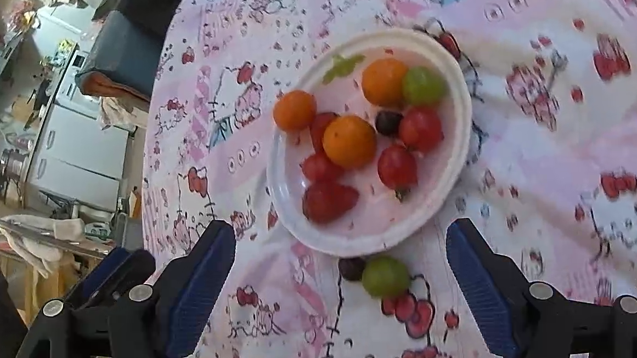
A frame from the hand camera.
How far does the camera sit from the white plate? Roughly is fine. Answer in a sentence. The white plate is at a depth of 9 inches.
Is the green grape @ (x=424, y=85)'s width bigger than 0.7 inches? Yes.
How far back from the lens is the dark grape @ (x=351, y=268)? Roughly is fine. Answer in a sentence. The dark grape @ (x=351, y=268) has a depth from the camera of 9 inches.
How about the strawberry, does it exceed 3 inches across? No.
